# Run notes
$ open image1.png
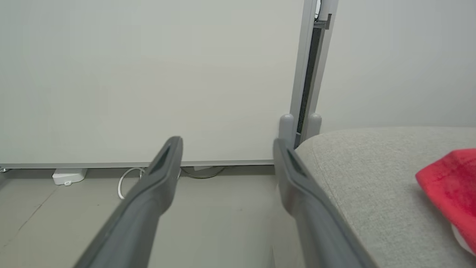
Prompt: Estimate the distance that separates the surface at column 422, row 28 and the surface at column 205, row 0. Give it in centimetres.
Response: Roughly 53.2 centimeters

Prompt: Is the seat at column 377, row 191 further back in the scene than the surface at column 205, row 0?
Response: No

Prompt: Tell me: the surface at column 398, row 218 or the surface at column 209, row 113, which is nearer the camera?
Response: The surface at column 398, row 218

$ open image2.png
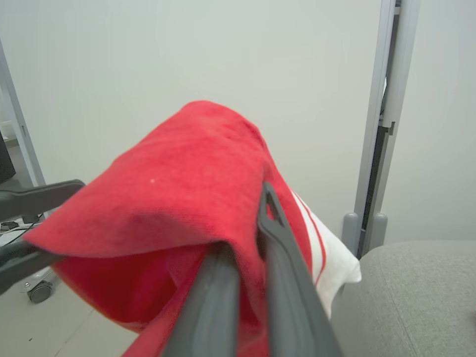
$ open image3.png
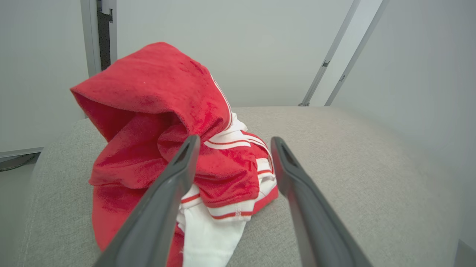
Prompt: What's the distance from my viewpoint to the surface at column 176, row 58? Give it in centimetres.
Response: Roughly 15.5 centimeters

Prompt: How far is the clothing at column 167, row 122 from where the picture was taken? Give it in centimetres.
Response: Roughly 17.0 centimeters

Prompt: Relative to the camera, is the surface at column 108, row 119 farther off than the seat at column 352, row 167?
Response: No

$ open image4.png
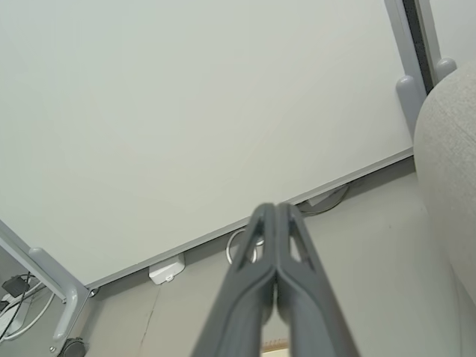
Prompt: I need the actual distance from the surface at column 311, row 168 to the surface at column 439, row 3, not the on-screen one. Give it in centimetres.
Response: Roughly 40.0 centimeters

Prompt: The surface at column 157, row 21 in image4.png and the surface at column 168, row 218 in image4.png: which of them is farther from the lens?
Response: The surface at column 168, row 218 in image4.png

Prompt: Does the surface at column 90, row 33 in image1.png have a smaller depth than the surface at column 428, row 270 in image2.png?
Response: No

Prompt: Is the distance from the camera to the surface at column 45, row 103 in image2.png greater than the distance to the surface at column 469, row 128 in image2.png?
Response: Yes

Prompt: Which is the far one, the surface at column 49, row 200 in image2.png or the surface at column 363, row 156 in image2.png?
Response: The surface at column 363, row 156 in image2.png

